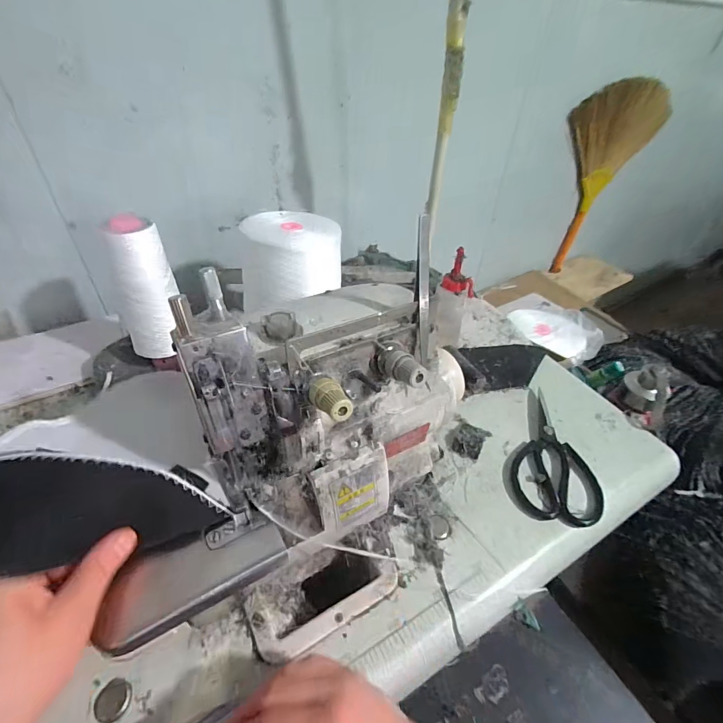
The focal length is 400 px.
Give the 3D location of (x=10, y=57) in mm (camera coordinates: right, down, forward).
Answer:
(-390, -338, 448)

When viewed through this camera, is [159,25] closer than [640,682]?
Yes

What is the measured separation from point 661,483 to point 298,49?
772 mm

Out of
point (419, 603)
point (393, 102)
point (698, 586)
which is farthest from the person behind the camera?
point (393, 102)

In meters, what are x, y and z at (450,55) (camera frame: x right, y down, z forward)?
(0.107, -0.367, 0.483)

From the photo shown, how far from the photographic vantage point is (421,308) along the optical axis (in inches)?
12.69

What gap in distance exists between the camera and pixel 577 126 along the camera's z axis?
0.980 metres

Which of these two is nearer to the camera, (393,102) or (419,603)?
(419,603)

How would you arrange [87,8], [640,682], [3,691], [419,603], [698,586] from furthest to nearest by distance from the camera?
[640,682] > [698,586] > [87,8] > [419,603] > [3,691]

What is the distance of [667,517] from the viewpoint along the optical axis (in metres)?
0.577

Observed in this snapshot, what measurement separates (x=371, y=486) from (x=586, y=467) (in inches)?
10.85

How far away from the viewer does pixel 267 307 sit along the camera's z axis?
0.516 meters

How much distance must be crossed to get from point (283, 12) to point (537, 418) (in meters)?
0.650

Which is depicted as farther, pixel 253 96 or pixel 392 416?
pixel 253 96

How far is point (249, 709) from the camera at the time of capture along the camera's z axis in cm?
25.5

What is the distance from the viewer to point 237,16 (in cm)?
52.8

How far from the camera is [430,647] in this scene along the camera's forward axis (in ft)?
1.146

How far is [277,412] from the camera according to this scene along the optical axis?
29.1cm

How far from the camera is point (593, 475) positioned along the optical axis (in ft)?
1.531

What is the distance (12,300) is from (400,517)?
63.2 cm

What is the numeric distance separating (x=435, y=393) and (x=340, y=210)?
53.3cm

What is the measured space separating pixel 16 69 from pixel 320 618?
26.26 inches

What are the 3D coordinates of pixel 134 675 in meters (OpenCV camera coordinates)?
(-0.180, 0.249, 0.320)
